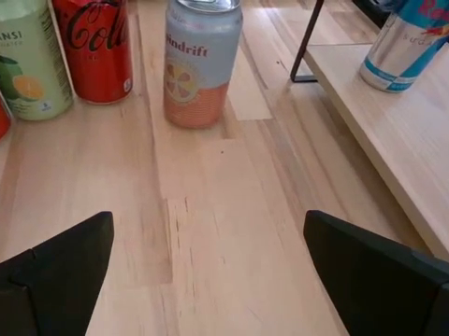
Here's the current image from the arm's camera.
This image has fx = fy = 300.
Query: If the blue can at (406, 42) gets towed away from the middle of the image, which side goes first, left or right?
Result: right
Query: To swap the places of the red Coca-Cola can at (94, 49) and the blue can at (406, 42), which way in the image must the blue can at (406, 42) move, left or right?
Result: left
Query: After releasing the orange Spindrift can at (203, 61), which way in the camera image should the wrist move to get to the green calamansi can at (27, 56), right or left?
Result: left
